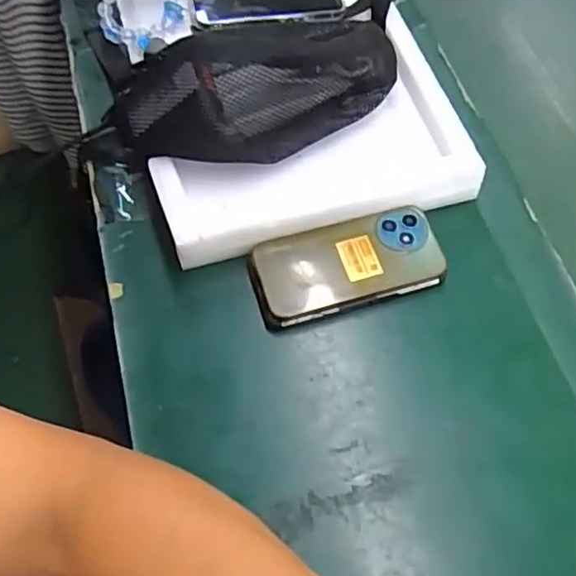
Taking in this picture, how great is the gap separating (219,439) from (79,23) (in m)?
0.491

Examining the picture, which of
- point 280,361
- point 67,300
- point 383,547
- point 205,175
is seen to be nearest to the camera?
point 383,547

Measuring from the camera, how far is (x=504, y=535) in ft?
1.484

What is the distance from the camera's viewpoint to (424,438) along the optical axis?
19.15 inches

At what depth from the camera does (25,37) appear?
1095 mm

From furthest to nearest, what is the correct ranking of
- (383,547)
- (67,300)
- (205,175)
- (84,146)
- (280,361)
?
1. (67,300)
2. (84,146)
3. (205,175)
4. (280,361)
5. (383,547)

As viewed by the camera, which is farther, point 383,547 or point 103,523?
point 383,547

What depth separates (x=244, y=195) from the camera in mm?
563

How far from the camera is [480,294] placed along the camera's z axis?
54.1 centimetres

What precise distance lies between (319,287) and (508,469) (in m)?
0.206

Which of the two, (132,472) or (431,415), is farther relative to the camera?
(431,415)

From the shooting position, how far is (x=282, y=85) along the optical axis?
584 mm

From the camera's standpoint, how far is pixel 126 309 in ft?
1.793

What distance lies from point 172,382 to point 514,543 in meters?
0.284

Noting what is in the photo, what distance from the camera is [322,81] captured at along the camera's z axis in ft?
1.939

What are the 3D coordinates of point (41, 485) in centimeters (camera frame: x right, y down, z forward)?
(-11.4, 9.1, 30.8)

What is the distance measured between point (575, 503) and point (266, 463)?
23.2cm

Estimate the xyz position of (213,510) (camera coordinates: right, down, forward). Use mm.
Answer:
(-34, 105, 306)

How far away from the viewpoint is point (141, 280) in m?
0.558

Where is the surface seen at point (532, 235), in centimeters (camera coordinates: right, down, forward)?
(22.7, -4.9, 56.5)

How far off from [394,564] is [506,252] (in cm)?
28.9

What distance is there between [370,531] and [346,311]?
0.176 metres

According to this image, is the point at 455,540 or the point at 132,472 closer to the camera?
the point at 132,472
